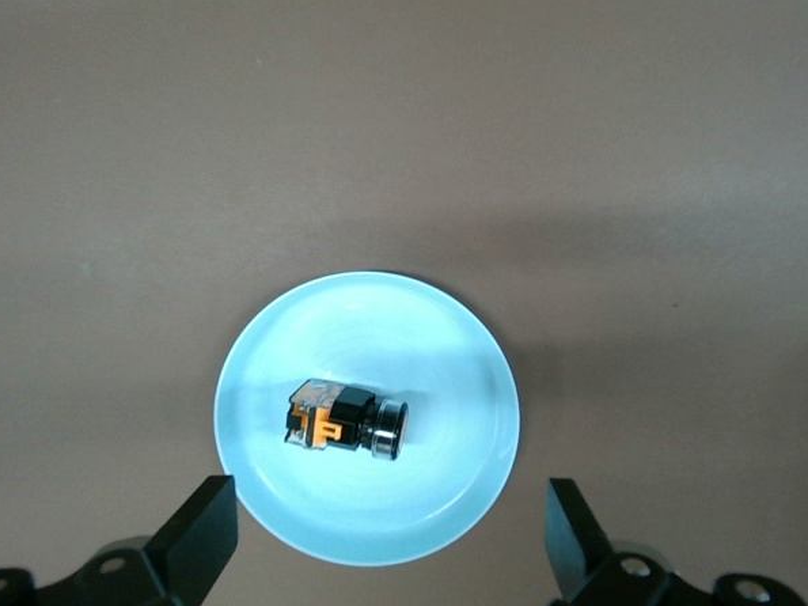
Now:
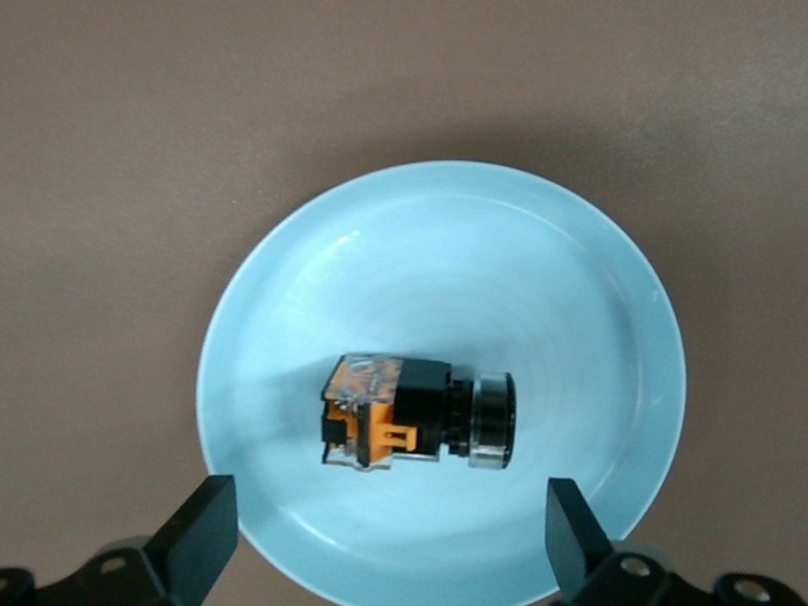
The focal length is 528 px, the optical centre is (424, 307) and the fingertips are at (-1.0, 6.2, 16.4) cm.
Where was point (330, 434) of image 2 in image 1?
[291, 424]
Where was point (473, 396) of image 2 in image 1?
[378, 412]
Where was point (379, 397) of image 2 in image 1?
[323, 405]
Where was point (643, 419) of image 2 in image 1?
[497, 440]
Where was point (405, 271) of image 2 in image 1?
[354, 332]
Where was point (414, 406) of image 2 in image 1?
[342, 413]
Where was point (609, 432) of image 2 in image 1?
[476, 447]
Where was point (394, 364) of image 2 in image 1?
[338, 388]
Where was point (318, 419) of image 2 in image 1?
[285, 414]
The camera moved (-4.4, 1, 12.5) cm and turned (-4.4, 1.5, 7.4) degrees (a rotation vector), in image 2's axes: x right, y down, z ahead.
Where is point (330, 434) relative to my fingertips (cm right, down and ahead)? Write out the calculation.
Match in image 1: (291, 424)
Lens distortion: small
Corrected for the turn = (291, 424) rotated by (4.4, -1.5, -7.4) degrees = (292, 400)
Parallax in x = 292 - 330 = -38 px
Pixels from centre = 292 - 424 = -132 px
Depth = (focal length * move right - pixels from centre * move ahead) / parallax = (528 * (-4.4) - (-132) * 12.5) / (-38) = (-2323.2 - (-1650)) / (-38) = -673.2 / (-38) = 17.7 cm
Right of the camera = (x - centre x) * depth / focal length = (330 - 424) * 17.7 / 528 = -3.2 cm
Down from the camera = (y - centre y) * depth / focal length = (434 - 307) * 17.7 / 528 = 4.3 cm
From the fingertips = (right, down, depth) - fingertips = (-3.2, 4.3, 17.7) - (-1.0, 6.2, 16.4) = (-2.2, -1.9, 1.3) cm
Would the fingertips close on that exact spot? no
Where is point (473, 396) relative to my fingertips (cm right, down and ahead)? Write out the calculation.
Match in image 1: (378, 412)
Lens distortion: small
Corrected for the turn = (378, 412) rotated by (4.4, -1.5, -7.4) degrees = (376, 377)
Parallax in x = 376 - 473 = -97 px
Pixels from centre = 376 - 424 = -48 px
Depth = (focal length * move right - pixels from centre * move ahead) / parallax = (528 * (-4.4) - (-48) * 12.5) / (-97) = (-2323.2 - (-600)) / (-97) = -1723.2 / (-97) = 17.8 cm
Right of the camera = (x - centre x) * depth / focal length = (473 - 424) * 17.8 / 528 = 1.7 cm
Down from the camera = (y - centre y) * depth / focal length = (396 - 307) * 17.8 / 528 = 3.0 cm
From the fingertips = (right, down, depth) - fingertips = (1.7, 3.0, 17.8) - (-1.0, 6.2, 16.4) = (2.7, -3.2, 1.4) cm
Would the fingertips close on that exact spot? no
